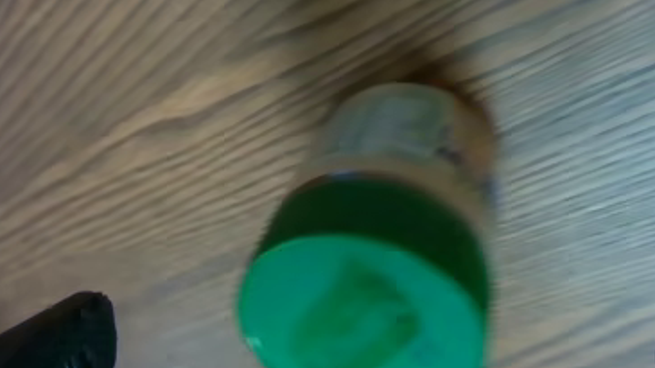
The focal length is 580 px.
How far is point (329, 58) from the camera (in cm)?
20.6
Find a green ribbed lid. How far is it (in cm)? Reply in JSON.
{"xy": [363, 300], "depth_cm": 14.2}
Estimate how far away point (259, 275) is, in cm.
14.5
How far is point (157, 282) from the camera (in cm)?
28.2
